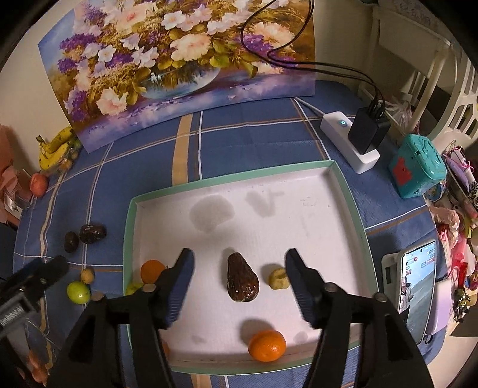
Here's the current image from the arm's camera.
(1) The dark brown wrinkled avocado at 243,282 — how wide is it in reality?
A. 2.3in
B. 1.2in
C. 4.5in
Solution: B
